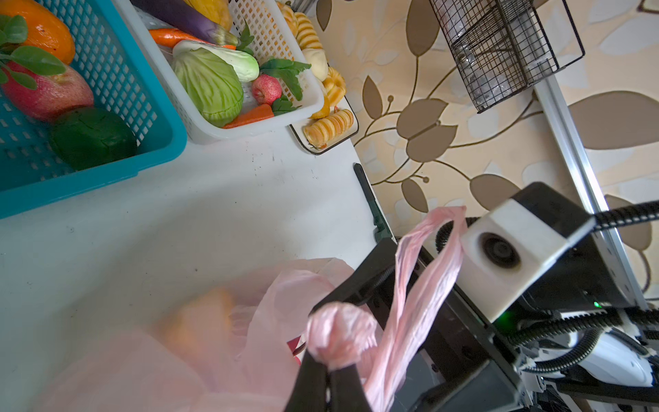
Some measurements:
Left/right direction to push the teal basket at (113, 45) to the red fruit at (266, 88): right.
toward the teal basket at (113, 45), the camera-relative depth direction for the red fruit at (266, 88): closer
